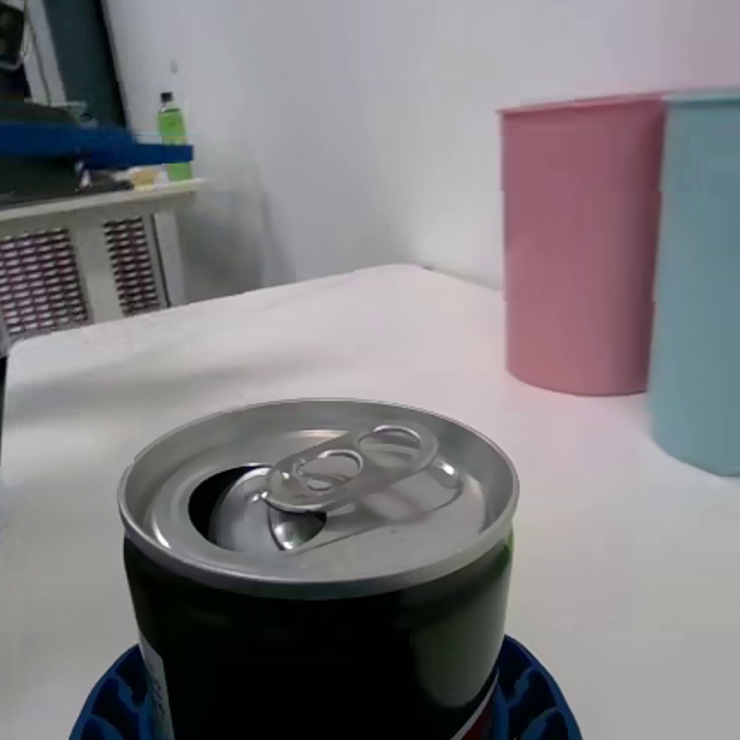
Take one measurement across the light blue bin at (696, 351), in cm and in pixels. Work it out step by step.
Real size ≈ 22.2 cm
Edges: (694, 95), (694, 463)
Apparent size = 463 - 95 = 368 px
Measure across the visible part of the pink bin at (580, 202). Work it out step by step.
Real size ≈ 22.2 cm
Edges: (582, 102), (590, 394)
Apparent size = √((590 - 582)² + (394 - 102)²) = 292 px
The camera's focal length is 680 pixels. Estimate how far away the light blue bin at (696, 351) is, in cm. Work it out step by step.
Depth = focal length × real size / apparent size = 680 × 22.2 / 368 = 41.0 cm
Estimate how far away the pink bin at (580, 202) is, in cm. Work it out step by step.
Depth = focal length × real size / apparent size = 680 × 22.2 / 292 = 51.7 cm
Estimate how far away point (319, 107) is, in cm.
124.8
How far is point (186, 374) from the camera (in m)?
0.705
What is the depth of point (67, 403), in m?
0.666
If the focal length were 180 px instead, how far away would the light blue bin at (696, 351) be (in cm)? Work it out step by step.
Depth = focal length × real size / apparent size = 180 × 22.2 / 368 = 10.9 cm
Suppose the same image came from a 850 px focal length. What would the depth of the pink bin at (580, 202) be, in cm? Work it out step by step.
Depth = focal length × real size / apparent size = 850 × 22.2 / 292 = 64.6 cm
